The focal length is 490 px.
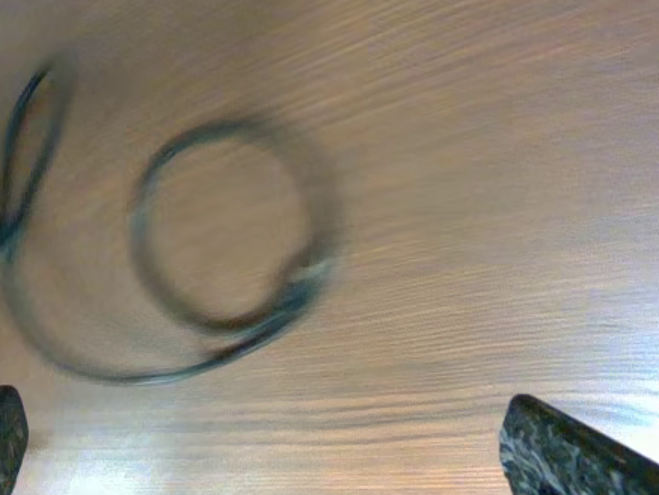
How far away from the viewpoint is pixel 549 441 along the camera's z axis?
0.282 ft

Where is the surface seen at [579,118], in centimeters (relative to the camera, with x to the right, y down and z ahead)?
(10.4, -5.4, 21.9)

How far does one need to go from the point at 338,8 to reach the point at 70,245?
0.731 feet

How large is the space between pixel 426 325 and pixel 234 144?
5.44 inches

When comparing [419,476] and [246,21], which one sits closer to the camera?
[246,21]

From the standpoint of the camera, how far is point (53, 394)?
0.340 m

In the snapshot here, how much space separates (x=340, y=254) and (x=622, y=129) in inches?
5.23

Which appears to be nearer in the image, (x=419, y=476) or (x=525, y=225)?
(x=525, y=225)

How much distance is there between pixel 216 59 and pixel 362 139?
91mm

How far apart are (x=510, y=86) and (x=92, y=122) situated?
23.2 cm

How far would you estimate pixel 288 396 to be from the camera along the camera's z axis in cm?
28.4

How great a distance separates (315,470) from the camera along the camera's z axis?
0.288 metres

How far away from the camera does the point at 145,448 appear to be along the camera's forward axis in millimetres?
324

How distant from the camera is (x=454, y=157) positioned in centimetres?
23.5

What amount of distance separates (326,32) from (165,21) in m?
0.094

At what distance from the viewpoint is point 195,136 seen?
0.268 m

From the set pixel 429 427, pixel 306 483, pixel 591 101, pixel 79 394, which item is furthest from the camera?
pixel 79 394

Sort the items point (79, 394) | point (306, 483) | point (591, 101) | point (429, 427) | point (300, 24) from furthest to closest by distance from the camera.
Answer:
point (79, 394)
point (306, 483)
point (429, 427)
point (300, 24)
point (591, 101)

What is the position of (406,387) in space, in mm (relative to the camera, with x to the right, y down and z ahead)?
(39, 73, 263)

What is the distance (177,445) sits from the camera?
31.5cm

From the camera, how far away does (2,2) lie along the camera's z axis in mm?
287

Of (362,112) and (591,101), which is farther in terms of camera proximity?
(362,112)

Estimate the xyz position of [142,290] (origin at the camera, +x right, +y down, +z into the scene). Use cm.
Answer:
(-11.9, 2.7, 29.9)
